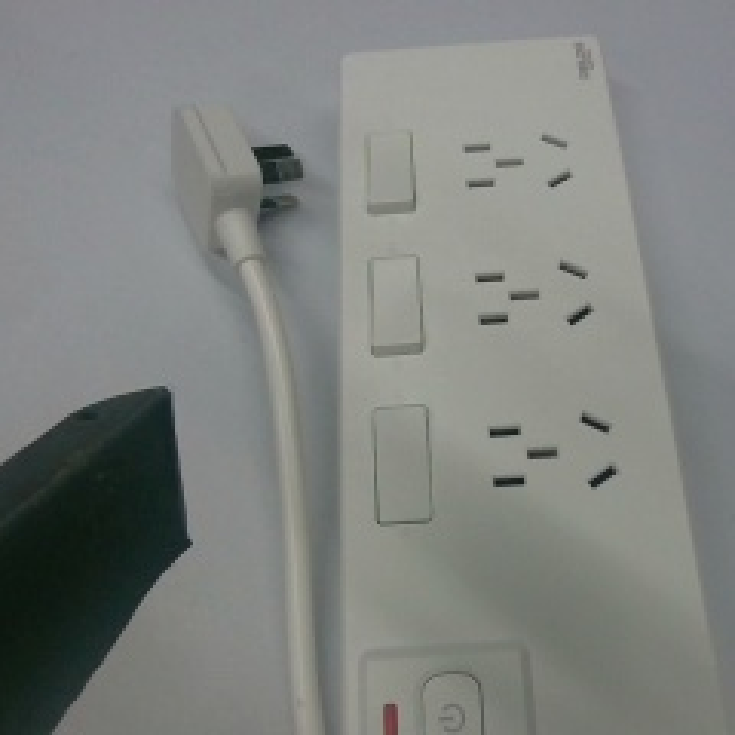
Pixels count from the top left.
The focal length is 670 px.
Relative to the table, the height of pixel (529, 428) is 1.0 in.
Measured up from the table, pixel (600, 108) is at 1.0 in.
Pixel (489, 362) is 1.0 in above the table.
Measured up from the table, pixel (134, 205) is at 0.0 in.
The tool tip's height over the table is 3.3 in.
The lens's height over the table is 7.5 in.
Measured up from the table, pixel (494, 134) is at 0.9 in.
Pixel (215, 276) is 0.0 in above the table.
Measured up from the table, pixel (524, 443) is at 1.0 in.
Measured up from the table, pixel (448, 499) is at 1.0 in.
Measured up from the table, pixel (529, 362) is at 1.0 in.
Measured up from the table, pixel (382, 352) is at 1.0 in.
